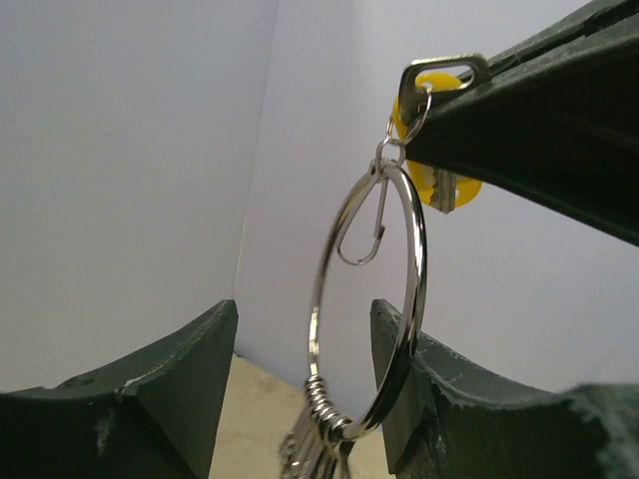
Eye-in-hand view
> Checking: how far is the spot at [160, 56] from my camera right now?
around 0.58 m
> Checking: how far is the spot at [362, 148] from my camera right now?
around 0.70 m
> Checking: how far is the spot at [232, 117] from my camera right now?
around 0.74 m
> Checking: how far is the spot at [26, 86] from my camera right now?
around 0.45 m
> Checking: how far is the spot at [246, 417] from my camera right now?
around 0.67 m
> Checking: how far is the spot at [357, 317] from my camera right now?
around 0.74 m
